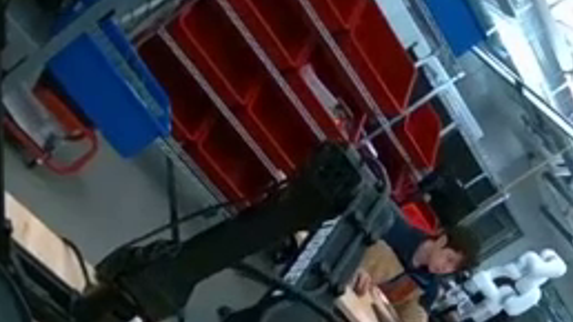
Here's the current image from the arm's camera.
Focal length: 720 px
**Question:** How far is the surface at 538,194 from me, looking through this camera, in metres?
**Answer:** 5.455 metres from the camera.

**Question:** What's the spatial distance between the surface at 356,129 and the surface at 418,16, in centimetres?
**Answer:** Straight line: 67.3 centimetres.

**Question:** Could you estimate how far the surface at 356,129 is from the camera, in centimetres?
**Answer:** Its depth is about 403.1 centimetres.

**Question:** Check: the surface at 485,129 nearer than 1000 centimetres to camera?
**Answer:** Yes

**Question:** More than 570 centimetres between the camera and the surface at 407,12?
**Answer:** No

